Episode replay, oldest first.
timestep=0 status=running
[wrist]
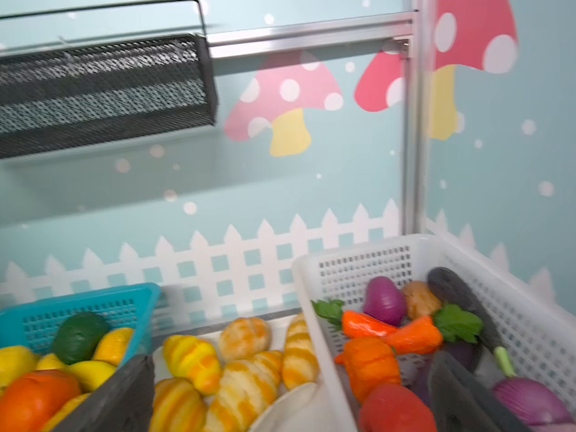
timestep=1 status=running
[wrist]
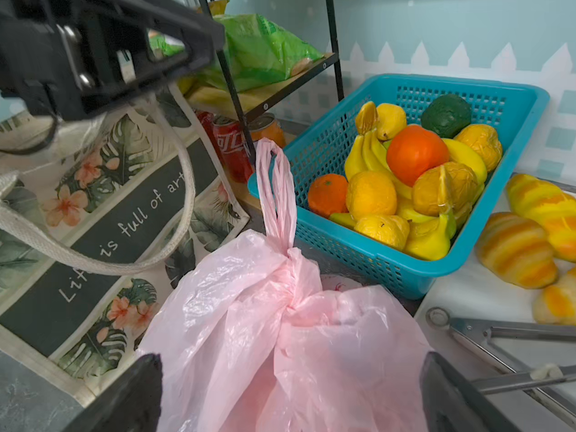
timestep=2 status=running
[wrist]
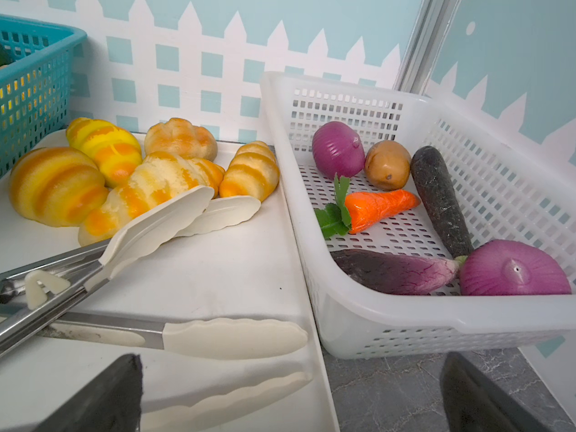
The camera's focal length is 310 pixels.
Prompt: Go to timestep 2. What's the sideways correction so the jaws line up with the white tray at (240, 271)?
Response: Left by 4.1cm.

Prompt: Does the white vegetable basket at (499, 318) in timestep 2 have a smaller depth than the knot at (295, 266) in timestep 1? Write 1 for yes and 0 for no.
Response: 1

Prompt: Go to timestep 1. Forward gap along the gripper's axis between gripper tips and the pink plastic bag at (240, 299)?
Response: 9.2cm.

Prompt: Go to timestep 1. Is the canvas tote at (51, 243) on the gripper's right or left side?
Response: Left.

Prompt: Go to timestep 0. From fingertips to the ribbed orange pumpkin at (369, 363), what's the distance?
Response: 30.6cm.

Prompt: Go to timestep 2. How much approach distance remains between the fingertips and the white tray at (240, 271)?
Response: 14.8cm.

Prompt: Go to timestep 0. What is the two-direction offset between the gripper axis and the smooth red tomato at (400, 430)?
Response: Right by 9.8cm / down by 19.9cm.

